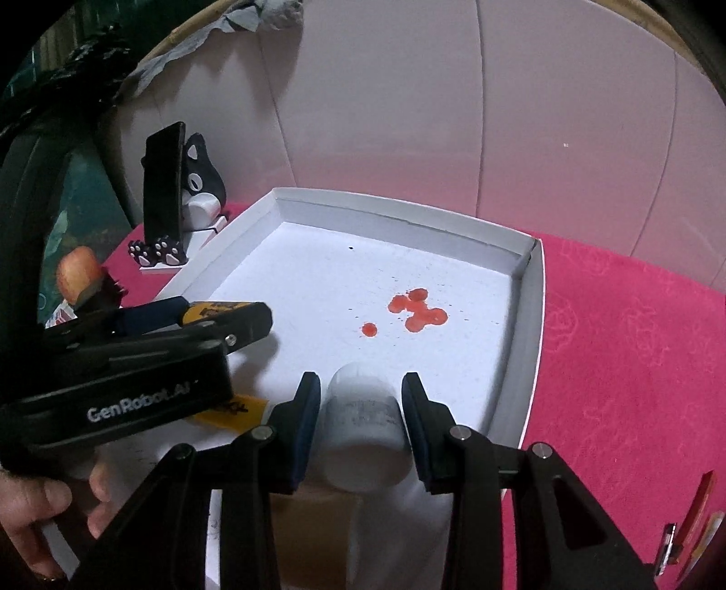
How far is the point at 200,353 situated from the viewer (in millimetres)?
75

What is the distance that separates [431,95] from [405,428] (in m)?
0.234

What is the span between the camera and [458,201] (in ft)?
0.798

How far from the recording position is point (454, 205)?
0.812ft

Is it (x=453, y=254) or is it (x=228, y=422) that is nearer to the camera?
(x=228, y=422)

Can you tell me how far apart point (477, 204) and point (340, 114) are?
0.153 metres

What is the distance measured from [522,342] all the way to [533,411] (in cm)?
4.2

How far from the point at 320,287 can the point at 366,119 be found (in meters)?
0.156

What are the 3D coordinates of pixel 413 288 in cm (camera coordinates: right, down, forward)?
(3.9, -1.3, 20.2)

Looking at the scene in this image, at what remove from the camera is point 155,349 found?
7.1 centimetres

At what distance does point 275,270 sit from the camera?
23.6 centimetres

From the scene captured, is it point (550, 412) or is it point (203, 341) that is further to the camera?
point (550, 412)

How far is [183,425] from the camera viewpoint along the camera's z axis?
0.150 m

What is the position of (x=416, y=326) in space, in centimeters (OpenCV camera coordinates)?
(3.7, 1.3, 18.1)

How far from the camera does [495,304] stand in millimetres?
183

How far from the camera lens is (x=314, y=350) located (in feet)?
0.589
